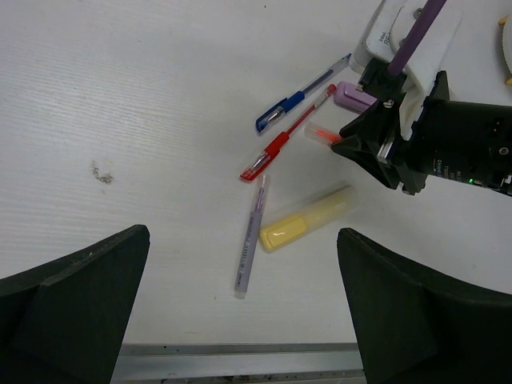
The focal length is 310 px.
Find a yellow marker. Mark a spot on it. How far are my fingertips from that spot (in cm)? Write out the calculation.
Where the fingertips would meet: pixel (241, 232), depth: about 14.9 cm
Yellow marker: pixel (338, 203), depth: about 33.3 cm
Forward = object depth - fingertip depth = 33.3 - 14.9 = 18.4 cm
Right of the fingertips: about 9.7 cm
Down from the fingertips: about -1.0 cm
Straight-line distance = sqrt(forward^2 + right^2 + down^2) = sqrt(18.4^2 + 9.7^2 + (-1.0)^2) = 20.8 cm
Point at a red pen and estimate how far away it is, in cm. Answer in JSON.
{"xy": [273, 150], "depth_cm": 31.0}
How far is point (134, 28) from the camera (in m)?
0.285
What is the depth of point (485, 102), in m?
0.418
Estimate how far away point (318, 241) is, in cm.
32.6
